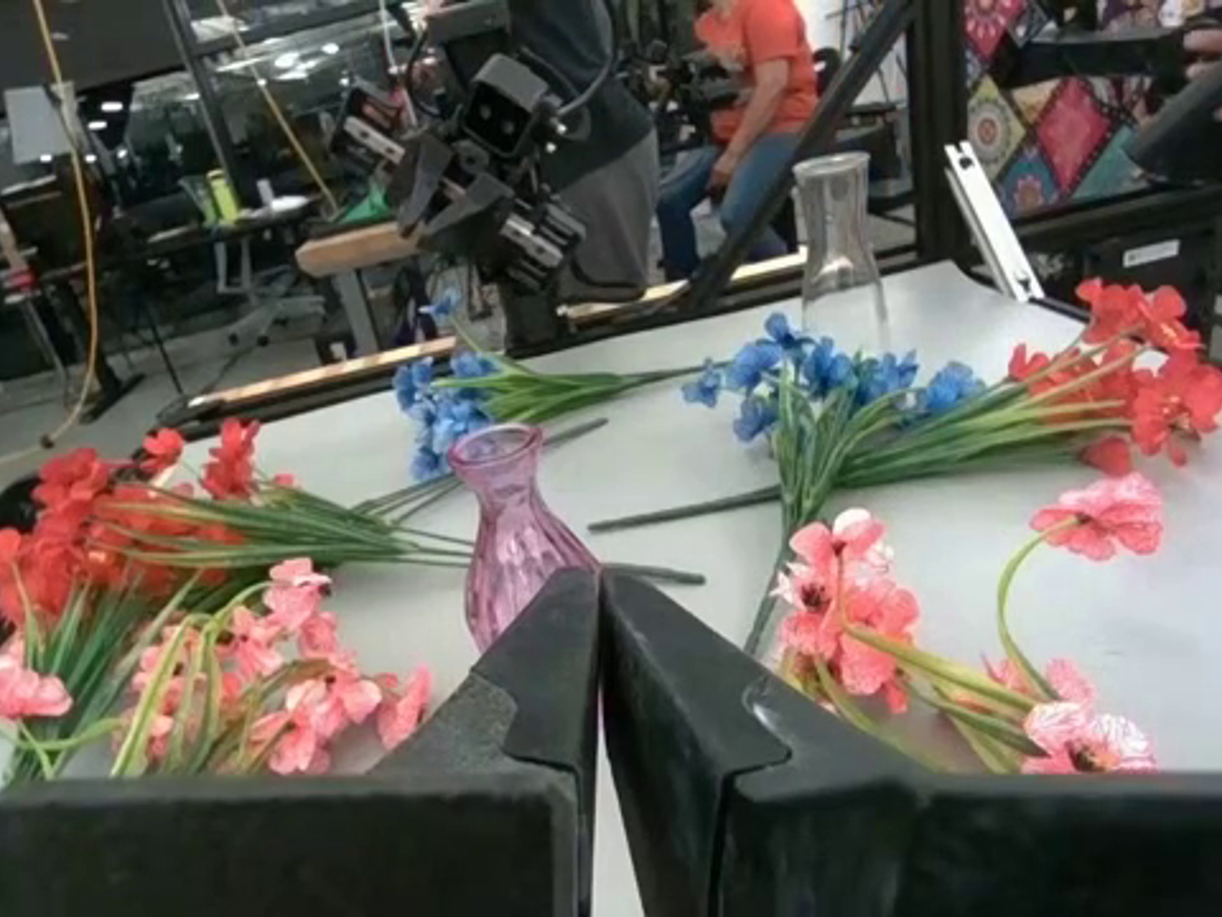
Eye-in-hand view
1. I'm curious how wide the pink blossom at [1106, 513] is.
0.025 m
